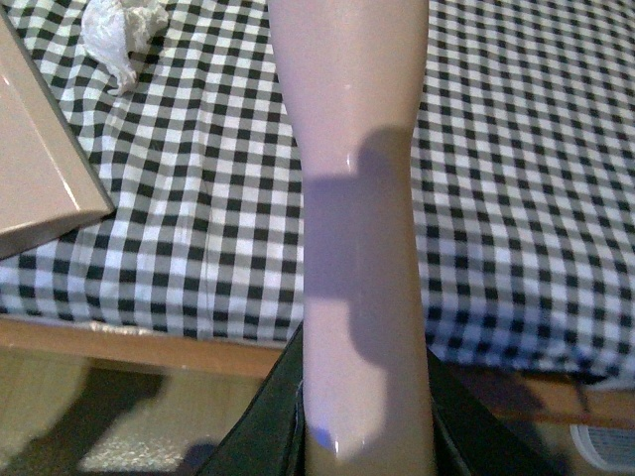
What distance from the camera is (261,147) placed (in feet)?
0.981

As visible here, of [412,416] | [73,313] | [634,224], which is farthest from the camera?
[634,224]

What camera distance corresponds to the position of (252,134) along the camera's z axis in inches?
11.88

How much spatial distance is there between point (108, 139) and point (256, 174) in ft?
0.347

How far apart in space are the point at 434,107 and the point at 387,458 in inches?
12.81

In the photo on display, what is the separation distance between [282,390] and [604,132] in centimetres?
40.6

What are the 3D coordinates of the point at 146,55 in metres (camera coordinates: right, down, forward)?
(-0.137, -0.150, 0.313)

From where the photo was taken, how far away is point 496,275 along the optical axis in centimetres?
28.9

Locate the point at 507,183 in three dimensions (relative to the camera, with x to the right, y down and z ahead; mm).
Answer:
(154, -48, 320)

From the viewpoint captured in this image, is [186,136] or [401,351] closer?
[401,351]

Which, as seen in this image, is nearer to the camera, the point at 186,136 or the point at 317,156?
the point at 317,156

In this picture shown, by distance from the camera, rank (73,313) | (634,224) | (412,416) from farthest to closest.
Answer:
1. (634,224)
2. (73,313)
3. (412,416)

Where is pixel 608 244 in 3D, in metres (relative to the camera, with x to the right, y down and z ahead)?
(0.228, 0.002, 0.307)

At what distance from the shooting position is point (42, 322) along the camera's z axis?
297mm

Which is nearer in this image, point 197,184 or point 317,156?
point 317,156

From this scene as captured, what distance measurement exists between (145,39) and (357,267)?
31.8 cm

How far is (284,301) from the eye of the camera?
0.263 m

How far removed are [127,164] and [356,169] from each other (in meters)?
0.240

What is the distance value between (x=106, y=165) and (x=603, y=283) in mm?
370

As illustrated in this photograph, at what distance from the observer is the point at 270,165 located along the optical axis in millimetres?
294

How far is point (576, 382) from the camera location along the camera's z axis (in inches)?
13.61

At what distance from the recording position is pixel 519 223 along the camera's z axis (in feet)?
0.999

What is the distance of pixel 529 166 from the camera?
330mm
